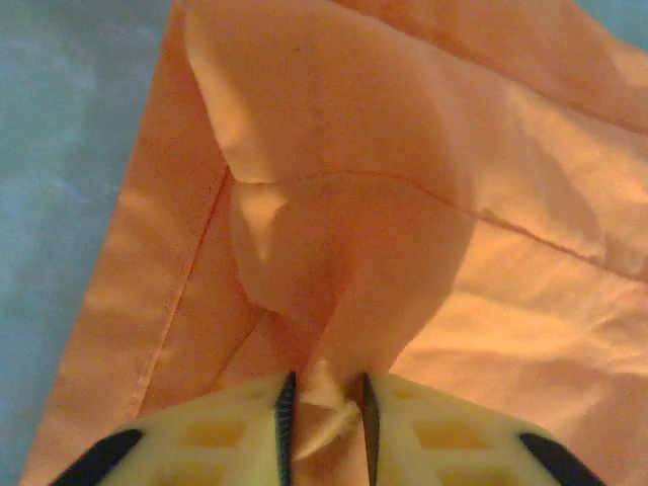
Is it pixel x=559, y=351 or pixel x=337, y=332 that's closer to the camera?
pixel x=337, y=332
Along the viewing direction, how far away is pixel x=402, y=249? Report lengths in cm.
approx. 11.0 centimetres
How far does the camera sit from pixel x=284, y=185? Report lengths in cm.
approx. 10.6 centimetres
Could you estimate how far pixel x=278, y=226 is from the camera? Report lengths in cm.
approx. 10.6 centimetres
